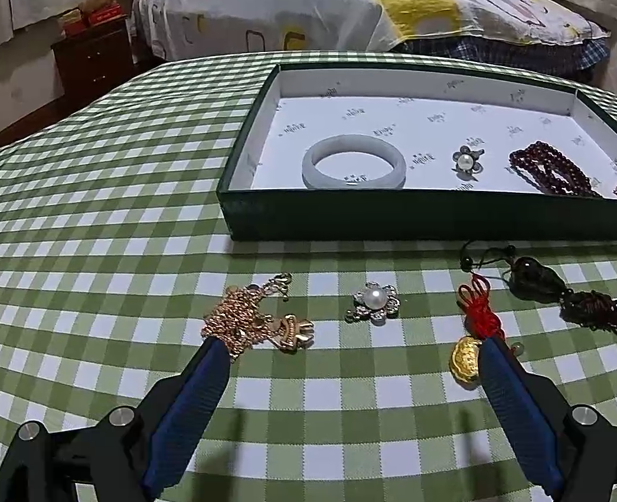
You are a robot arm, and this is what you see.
- estimated depth of pixel (613, 2): 33.9 inches
- pixel (548, 383) vs pixel (291, 230) farther: Pixel (291, 230)
- pixel (147, 41) range from camera: 66.3 inches
- distance from pixel (147, 41) to pixel (548, 383): 88.9 inches
- dist pixel (613, 2) to pixel (483, 193): 68.7 inches
